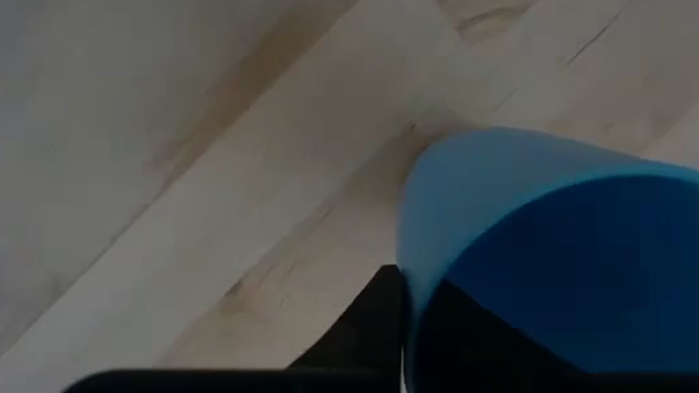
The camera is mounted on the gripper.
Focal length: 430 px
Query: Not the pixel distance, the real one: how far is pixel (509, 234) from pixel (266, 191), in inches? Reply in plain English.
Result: Going straight from pixel (509, 234) to pixel (266, 191) covers 3.8 inches.
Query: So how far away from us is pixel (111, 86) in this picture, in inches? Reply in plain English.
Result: The camera sees pixel (111, 86) at a depth of 5.9 inches.
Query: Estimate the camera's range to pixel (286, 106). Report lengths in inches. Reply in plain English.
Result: In camera coordinates, pixel (286, 106) has a depth of 6.4 inches.
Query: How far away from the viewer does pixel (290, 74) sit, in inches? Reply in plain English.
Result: Pixel (290, 74) sits 6.3 inches from the camera.
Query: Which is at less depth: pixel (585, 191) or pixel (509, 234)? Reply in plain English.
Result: Looking at pixel (585, 191) and pixel (509, 234), what sits nearer the lens is pixel (585, 191).
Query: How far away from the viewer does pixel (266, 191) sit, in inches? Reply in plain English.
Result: Pixel (266, 191) sits 6.8 inches from the camera.
